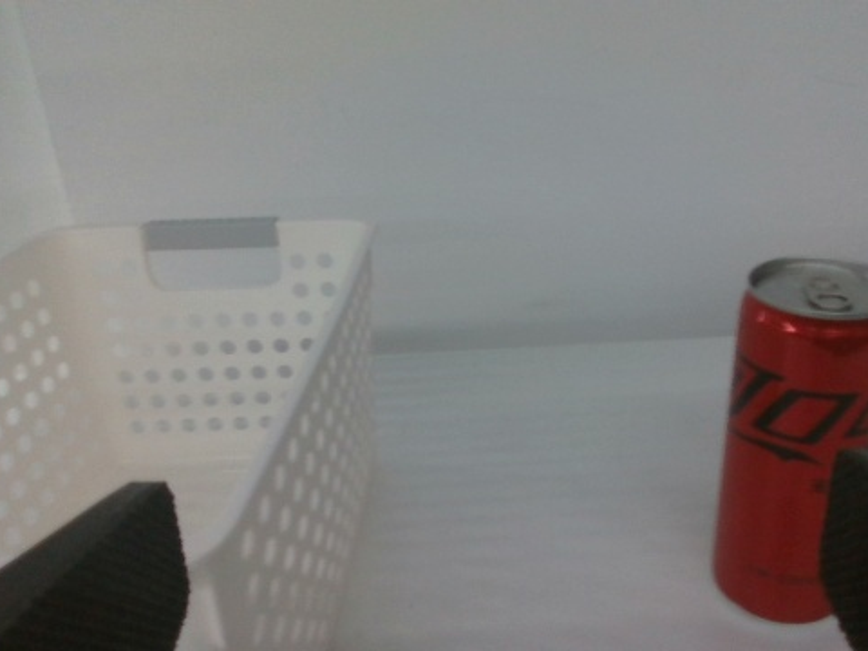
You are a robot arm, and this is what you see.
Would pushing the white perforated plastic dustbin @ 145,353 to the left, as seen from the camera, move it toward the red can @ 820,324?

no

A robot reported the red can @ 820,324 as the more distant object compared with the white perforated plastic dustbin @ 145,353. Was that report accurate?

no

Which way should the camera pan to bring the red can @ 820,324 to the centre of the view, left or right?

right

